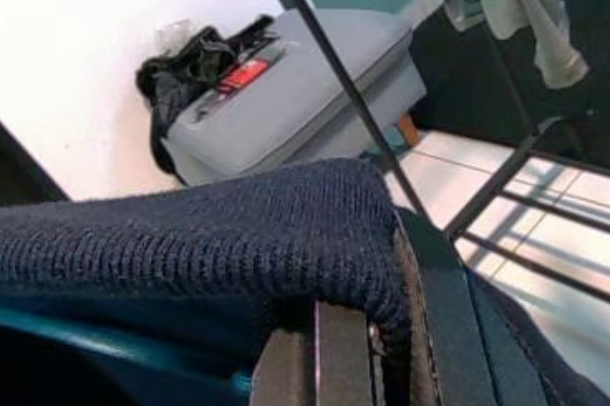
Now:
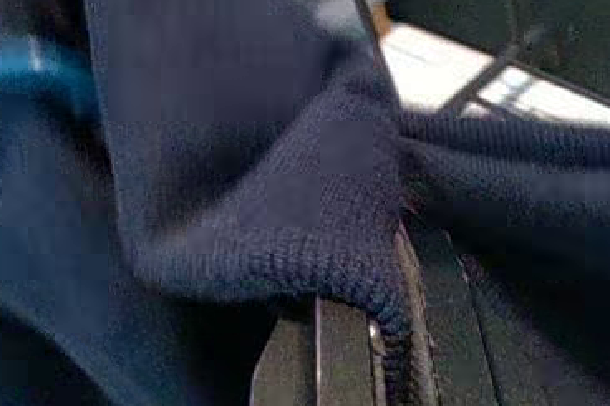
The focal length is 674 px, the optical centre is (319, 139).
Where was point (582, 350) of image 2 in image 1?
hidden
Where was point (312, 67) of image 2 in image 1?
hidden
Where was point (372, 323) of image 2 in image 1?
on the gripper
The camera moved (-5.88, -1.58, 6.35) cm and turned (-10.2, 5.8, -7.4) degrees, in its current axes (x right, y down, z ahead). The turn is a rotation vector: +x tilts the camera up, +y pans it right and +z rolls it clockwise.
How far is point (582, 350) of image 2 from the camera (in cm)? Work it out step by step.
In image 1: hidden, so can't triangulate
Depth ≈ 11.0 cm
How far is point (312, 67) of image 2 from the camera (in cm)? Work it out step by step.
In image 1: hidden, so can't triangulate
Depth ≈ 12.4 cm
